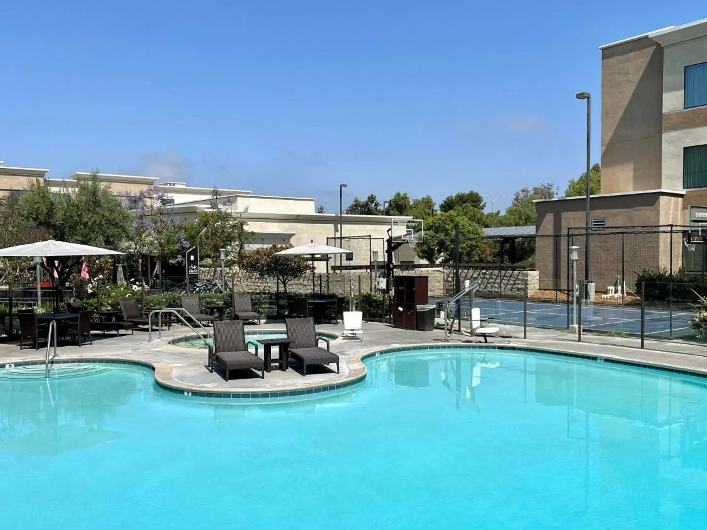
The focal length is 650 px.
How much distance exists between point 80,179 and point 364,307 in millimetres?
22372

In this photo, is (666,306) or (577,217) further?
(577,217)

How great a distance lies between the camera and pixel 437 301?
21334 mm

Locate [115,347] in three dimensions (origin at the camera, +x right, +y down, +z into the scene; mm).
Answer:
(-5761, 1994, 15903)

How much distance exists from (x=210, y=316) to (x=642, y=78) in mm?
24757

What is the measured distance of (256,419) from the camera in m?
10.1

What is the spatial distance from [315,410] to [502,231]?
43.5m

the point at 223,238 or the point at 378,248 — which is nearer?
the point at 223,238

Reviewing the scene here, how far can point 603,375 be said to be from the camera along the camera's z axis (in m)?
13.0

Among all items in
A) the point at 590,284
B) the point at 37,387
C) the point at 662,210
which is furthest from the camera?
the point at 662,210

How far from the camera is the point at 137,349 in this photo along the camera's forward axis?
15472 mm

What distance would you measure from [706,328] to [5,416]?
47.8 feet

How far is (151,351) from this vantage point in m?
15.2

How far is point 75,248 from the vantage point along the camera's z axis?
16308mm

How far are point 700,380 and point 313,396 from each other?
24.2 ft

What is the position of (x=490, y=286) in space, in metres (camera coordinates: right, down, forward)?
(6.73, 1.05, 31.66)

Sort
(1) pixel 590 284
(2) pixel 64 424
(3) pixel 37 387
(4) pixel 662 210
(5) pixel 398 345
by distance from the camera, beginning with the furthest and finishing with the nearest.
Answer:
(4) pixel 662 210 > (1) pixel 590 284 > (5) pixel 398 345 > (3) pixel 37 387 > (2) pixel 64 424

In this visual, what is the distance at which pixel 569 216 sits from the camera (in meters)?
31.3

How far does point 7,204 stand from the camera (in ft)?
96.3

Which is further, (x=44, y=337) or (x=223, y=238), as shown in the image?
(x=223, y=238)

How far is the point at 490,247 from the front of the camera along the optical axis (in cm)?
4898

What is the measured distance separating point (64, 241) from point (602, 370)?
84.6 ft

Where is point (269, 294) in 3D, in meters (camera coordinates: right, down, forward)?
(-2.98, 1.07, 23.26)
